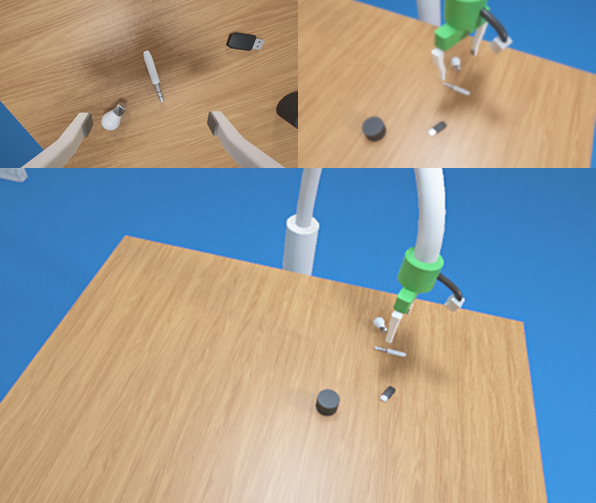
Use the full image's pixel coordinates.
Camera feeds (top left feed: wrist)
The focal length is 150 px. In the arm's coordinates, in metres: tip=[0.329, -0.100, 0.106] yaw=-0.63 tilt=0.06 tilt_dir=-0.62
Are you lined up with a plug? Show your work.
Plug: at (153, 74)
Where the gripper would land: (145, 81)
Error right in the picture ≈ 0.008 m
Error up in the picture ≈ 0.012 m
Picture right, in the arm's axes = (cos(yaw), sin(yaw)) = (cos(-0.63), sin(-0.63)) = (0.808, -0.589)
Picture up, in the arm's axes = (-sin(yaw), cos(yaw)) = (0.589, 0.808)
Move = error right * picture right + error up * picture up = 0.008 * (0.808, -0.589) + 0.012 * (0.589, 0.808) = (0.014, 0.005) m
Goal = tip + move = (0.329, -0.100) + (0.014, 0.005) = (0.343, -0.095) m
Length of the move = sqrt(0.014^2 + 0.005^2) = 0.015 m
Lined up (within 0.02 m)? 0.015 < 0.02, so yes
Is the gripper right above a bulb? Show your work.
Bulb: at (113, 117)
Where the gripper would land: (145, 81)
Error right in the picture ≈ -0.043 m
Error up in the picture ≈ -0.038 m
Picture right, in the arm's axes = (cos(yaw), sin(yaw)) = (cos(-0.63), sin(-0.63)) = (0.808, -0.589)
Picture up, in the arm's axes = (-sin(yaw), cos(yaw)) = (0.589, 0.808)
Move = error right * picture right + error up * picture up = -0.043 * (0.808, -0.589) + (-0.038) * (0.589, 0.808) = (-0.057, -0.005) m
Goal = tip + move = (0.329, -0.100) + (-0.057, -0.005) = (0.272, -0.105) m
Length of the move = sqrt((-0.057)^2 + (-0.005)^2) = 0.057 m
Lined up (within 0.02 m)? 0.057 >= 0.02, so no
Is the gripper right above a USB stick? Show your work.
USB stick: at (243, 41)
Where the gripper would land: (145, 81)
Error right in the picture ≈ 0.115 m
Error up in the picture ≈ 0.048 m
Picture right, in the arm's axes = (cos(yaw), sin(yaw)) = (cos(-0.63), sin(-0.63)) = (0.808, -0.589)
Picture up, in the arm's axes = (-sin(yaw), cos(yaw)) = (0.589, 0.808)
Move = error right * picture right + error up * picture up = 0.115 * (0.808, -0.589) + 0.048 * (0.589, 0.808) = (0.121, -0.029) m
Goal = tip + move = (0.329, -0.100) + (0.121, -0.029) = (0.450, -0.129) m
Length of the move = sqrt(0.121^2 + (-0.029)^2) = 0.124 m
Lined up (within 0.02 m)? 0.124 >= 0.02, so no
